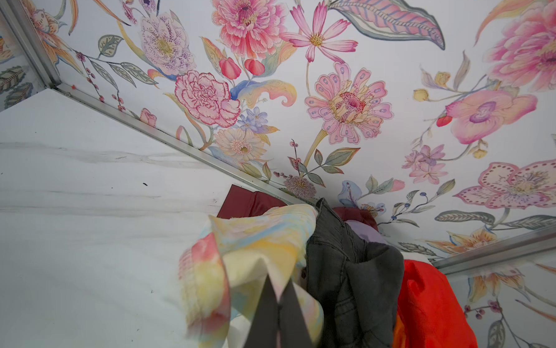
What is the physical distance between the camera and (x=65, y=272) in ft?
1.176

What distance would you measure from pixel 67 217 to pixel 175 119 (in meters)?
0.289

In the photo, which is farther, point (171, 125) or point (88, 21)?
point (171, 125)

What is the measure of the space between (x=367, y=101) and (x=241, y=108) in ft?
0.830

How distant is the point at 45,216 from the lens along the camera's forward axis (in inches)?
15.34

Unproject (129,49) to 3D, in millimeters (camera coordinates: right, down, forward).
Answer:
(-317, -248, 436)

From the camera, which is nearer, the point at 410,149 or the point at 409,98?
the point at 409,98

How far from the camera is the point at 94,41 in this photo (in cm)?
44.7

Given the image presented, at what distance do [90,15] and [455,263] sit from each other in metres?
1.027

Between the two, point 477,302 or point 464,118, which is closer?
point 464,118

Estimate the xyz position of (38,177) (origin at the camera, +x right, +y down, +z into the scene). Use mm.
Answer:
(-487, 6, 419)

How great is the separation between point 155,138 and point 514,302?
3.019ft

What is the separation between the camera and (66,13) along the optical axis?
0.420 metres

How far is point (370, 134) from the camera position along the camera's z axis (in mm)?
406

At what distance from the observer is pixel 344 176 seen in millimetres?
503

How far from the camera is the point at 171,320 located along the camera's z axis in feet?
1.219

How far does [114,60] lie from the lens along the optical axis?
46.9cm

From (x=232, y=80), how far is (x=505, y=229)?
0.667m

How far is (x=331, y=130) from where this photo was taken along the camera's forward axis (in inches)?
16.82

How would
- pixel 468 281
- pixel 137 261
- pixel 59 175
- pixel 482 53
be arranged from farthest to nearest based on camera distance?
pixel 468 281, pixel 59 175, pixel 137 261, pixel 482 53

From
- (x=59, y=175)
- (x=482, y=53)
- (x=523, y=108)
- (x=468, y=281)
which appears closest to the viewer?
(x=482, y=53)

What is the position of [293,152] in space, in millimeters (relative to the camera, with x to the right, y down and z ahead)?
(36, -49, 500)

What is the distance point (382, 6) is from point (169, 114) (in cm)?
49.7
